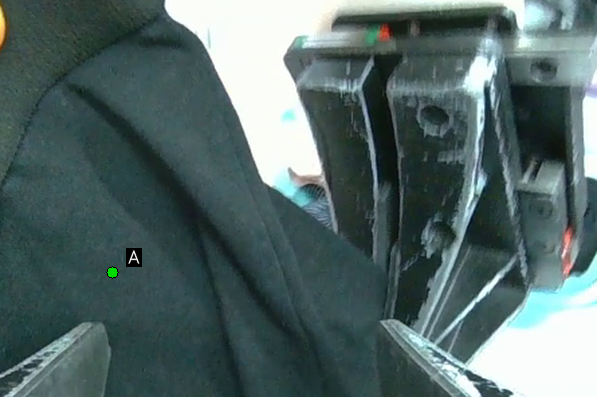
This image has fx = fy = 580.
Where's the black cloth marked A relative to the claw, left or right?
Left
